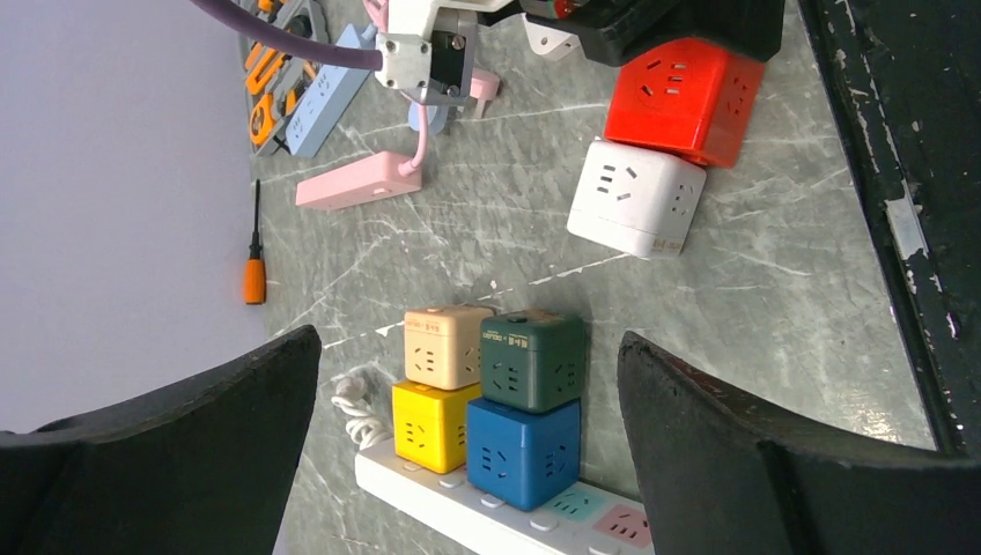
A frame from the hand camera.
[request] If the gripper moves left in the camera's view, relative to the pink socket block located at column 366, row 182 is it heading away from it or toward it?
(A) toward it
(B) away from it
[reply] (A) toward it
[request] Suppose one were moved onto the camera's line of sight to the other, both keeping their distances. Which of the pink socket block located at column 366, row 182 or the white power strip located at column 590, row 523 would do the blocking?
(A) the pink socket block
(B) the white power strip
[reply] (B) the white power strip
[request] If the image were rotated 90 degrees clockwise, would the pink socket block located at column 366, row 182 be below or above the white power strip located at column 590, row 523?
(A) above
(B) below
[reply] (A) above
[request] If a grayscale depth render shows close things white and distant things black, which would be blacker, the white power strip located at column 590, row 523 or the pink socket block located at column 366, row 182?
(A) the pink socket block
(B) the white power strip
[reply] (A) the pink socket block
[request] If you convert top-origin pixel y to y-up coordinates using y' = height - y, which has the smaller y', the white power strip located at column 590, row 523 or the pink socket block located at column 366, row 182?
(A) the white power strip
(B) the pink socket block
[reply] (A) the white power strip
